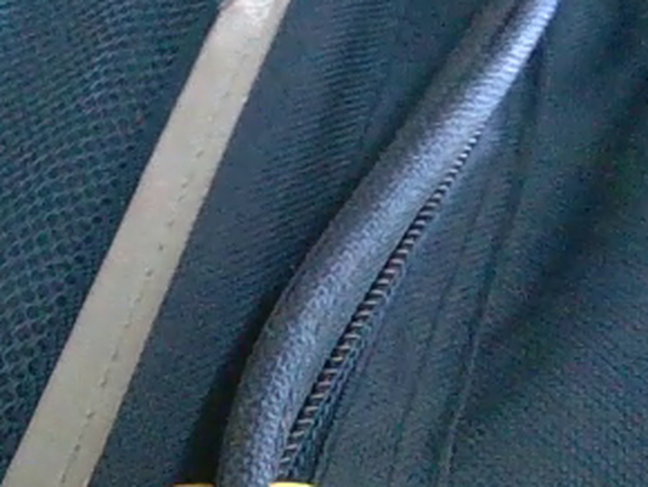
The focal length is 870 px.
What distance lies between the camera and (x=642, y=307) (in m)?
0.122

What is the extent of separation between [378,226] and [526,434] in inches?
1.33

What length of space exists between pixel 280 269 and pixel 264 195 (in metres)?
0.012

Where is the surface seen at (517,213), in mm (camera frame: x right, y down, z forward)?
(29, -5, 136)

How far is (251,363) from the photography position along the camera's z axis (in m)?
0.094

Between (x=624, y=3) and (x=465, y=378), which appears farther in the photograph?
(x=624, y=3)

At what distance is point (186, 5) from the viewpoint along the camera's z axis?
0.137 m

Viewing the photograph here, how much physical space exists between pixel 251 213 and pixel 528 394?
0.143ft

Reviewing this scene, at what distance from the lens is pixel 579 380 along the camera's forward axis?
118mm

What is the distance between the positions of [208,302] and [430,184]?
32mm

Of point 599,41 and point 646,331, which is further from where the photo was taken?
point 599,41

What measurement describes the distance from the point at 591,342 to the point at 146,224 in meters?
0.062

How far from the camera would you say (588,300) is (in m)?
0.125

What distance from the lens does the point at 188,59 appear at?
5.18 inches

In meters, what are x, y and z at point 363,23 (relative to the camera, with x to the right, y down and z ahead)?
(0.006, -0.035, 0.139)

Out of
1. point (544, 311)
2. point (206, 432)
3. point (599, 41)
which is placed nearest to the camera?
point (206, 432)

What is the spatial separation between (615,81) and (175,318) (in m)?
0.084

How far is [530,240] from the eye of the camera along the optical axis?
0.134 meters

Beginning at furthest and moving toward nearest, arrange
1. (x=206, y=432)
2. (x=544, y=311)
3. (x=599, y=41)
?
(x=599, y=41)
(x=544, y=311)
(x=206, y=432)

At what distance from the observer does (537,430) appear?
0.115m

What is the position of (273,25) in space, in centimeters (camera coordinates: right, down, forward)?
(-0.8, -3.4, 13.5)

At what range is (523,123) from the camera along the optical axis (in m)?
0.145
